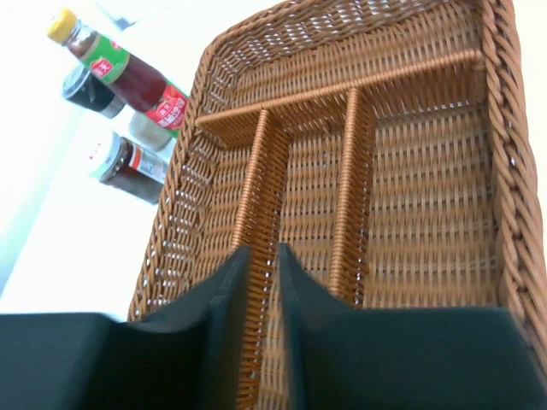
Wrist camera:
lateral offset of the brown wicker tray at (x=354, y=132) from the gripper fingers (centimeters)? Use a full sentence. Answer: In the left-right direction, the brown wicker tray at (x=354, y=132) is displaced from the claw by 6.3 centimeters right.
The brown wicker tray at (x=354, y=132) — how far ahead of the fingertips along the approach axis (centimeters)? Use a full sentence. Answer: In the pointing direction, the distance still to close between the jaws and the brown wicker tray at (x=354, y=132) is 11.6 centimeters.
